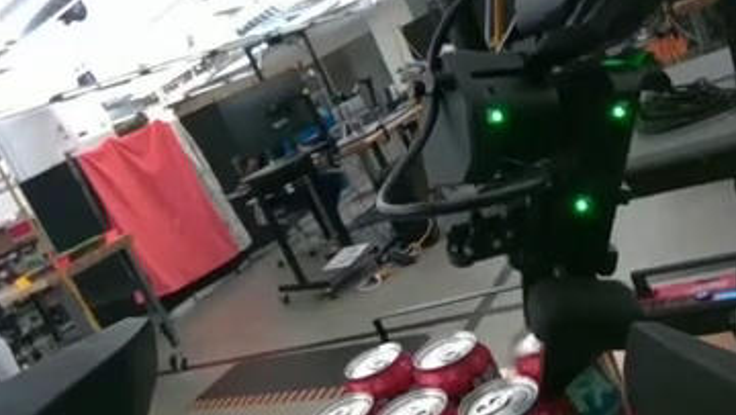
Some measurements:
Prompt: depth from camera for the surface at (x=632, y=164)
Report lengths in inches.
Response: About 35 in.

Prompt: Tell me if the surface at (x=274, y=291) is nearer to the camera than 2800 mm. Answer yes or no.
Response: No.

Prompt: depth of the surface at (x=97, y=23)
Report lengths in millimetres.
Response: About 5233 mm.

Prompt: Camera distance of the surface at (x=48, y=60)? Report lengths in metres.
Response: About 5.14 m.

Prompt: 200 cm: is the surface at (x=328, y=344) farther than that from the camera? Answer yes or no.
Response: Yes.

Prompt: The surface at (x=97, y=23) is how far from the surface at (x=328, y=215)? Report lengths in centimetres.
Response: About 250 cm.

